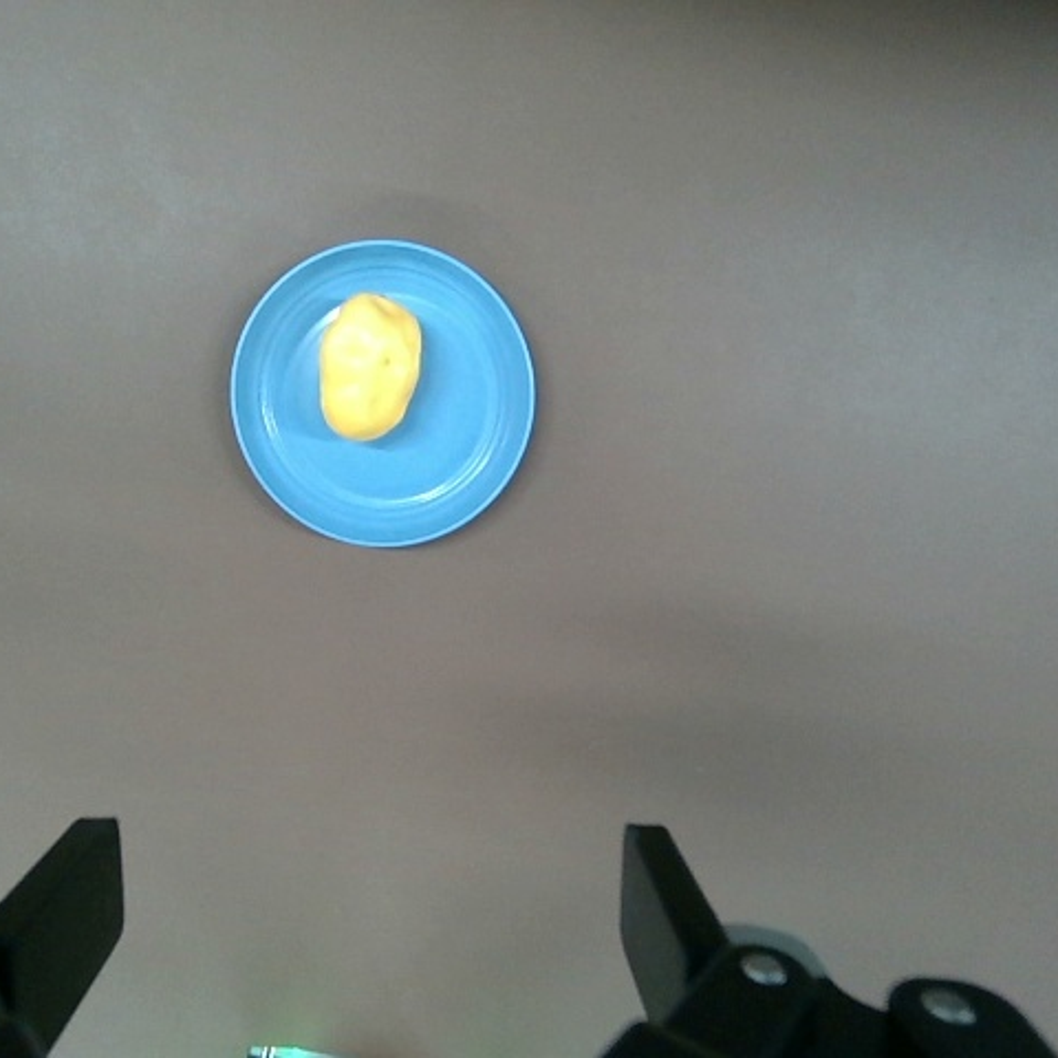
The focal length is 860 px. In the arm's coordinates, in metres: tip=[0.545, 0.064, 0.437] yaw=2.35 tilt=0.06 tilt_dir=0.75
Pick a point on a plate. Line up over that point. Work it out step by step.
Plate: at (413, 486)
Spot straight below the gripper: (414, 510)
Gap right in the picture ~ -0.001 m
Gap up in the picture ~ 0.016 m
Picture right, in the arm's axes = (cos(yaw), sin(yaw)) = (cos(2.35), sin(2.35)) = (-0.703, 0.711)
Picture up, in the arm's axes = (-sin(yaw), cos(yaw)) = (-0.711, -0.703)
Move = gap right * picture right + gap up * picture up = -0.001 * (-0.703, 0.711) + 0.016 * (-0.711, -0.703) = (-0.011, -0.012) m
Target = tip + move = (0.545, 0.064) + (-0.011, -0.012) = (0.534, 0.052) m
Length of the move = sqrt((-0.011)**2 + (-0.012)**2) = 0.016 m
Already lined up (within 0.02 m)? 0.016 < 0.02, so yes
